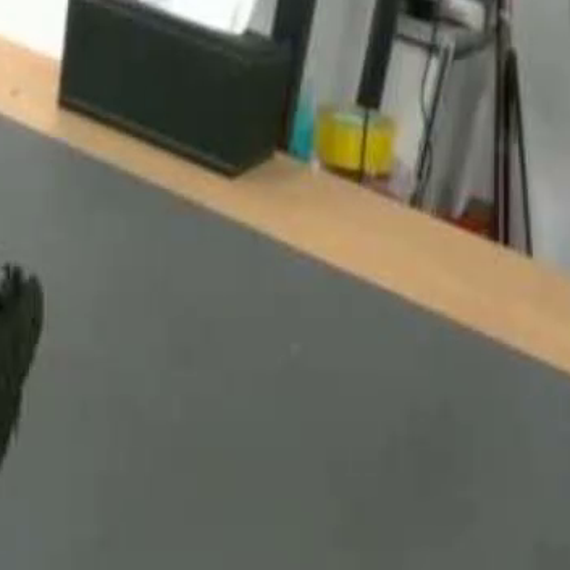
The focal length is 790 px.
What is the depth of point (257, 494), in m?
0.38
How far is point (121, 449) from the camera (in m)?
0.39
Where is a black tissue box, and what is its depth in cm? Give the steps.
Location: (196, 89)
Endpoints: (65, 38), (285, 120)
Span in pixels = √((285 - 65)² + (120 - 38)²) = 235 px
True span ≈ 23.9 cm
Depth = focal length × true span / span in pixels = 790 × 23.9 / 235 = 80.3 cm
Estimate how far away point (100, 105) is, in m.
0.81
